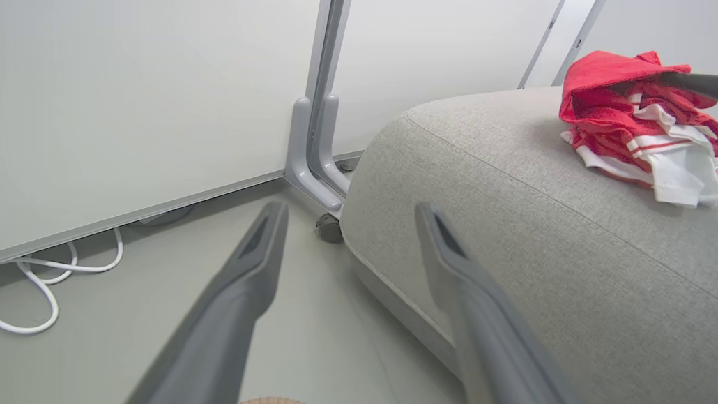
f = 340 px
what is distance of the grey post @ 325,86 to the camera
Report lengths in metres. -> Maybe 0.700 metres.
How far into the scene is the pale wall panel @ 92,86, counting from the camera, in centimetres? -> It's 41.3 centimetres away.
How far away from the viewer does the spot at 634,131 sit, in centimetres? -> Estimated at 32.0 centimetres.
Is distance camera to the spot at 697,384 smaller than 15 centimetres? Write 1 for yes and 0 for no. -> 0
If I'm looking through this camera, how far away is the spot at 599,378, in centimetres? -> It's about 31.4 centimetres away.
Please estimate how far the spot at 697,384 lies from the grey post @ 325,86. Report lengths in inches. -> They're about 26.7 inches apart.
